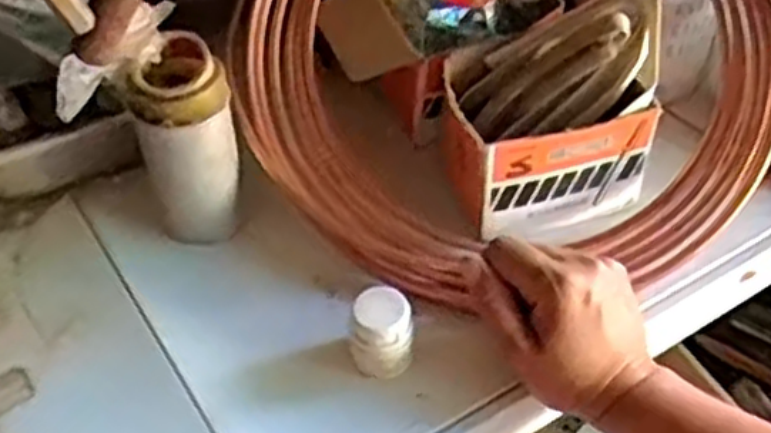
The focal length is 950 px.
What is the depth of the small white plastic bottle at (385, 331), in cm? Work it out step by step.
Edge pixels: (380, 284), (380, 379)
True span ≈ 5.3 cm
Span in pixels = 379 − 284 = 95 px
Distance from the camera = focal length × true span / span in pixels = 950 × 5.3 / 95 = 53.0 cm
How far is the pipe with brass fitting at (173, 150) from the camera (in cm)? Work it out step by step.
Edge pixels: (160, 33), (217, 243)
True span ≈ 13.2 cm
Span in pixels = √((217 − 160)² + (243 − 33)²) = 218 px
Distance from the camera = focal length × true span / span in pixels = 950 × 13.2 / 218 = 57.5 cm
